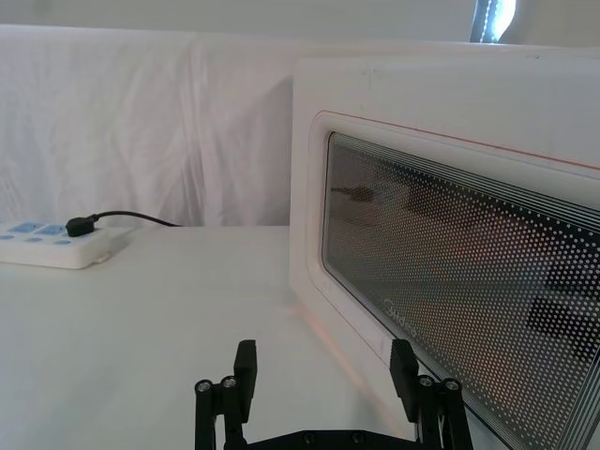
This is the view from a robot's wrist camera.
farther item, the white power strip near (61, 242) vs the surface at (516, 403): white power strip near (61, 242)
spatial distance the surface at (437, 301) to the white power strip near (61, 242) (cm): 47.2
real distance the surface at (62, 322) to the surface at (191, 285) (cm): 13.5
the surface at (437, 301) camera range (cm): 22.1
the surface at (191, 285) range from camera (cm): 44.7
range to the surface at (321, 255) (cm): 34.9
